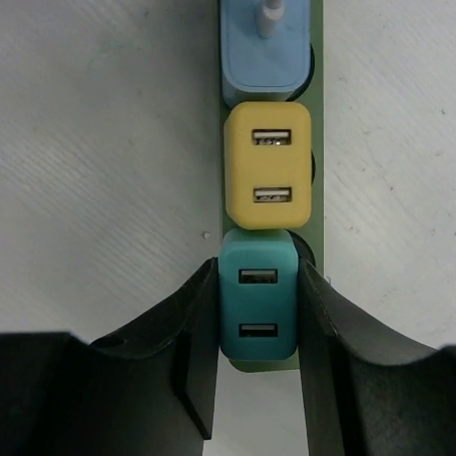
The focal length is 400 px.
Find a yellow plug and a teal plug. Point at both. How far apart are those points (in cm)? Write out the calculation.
Yellow plug: at (268, 164), depth ≈ 12.4 cm
Teal plug: at (258, 311), depth ≈ 12.4 cm
Offset across the image ≈ 4.6 cm
Depth offset = 12.4 - 12.4 = 0.0 cm
Distance = √(offset across the image² + depth offset²) = √(4.6² + 0.0²) = 4.6 cm
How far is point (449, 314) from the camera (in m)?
0.221
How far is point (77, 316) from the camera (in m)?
0.194
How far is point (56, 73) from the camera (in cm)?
18.0
